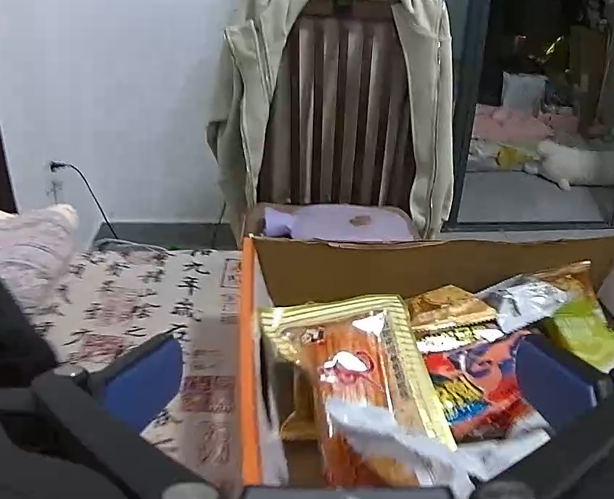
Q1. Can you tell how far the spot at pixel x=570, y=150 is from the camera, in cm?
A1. 265.8 cm

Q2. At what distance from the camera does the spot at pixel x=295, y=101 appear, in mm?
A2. 1175 mm

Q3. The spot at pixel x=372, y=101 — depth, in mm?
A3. 1182 mm

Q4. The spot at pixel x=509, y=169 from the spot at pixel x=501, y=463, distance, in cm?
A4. 277.8 cm

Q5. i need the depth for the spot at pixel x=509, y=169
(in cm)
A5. 279.0 cm

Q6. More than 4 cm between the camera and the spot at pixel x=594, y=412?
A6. yes

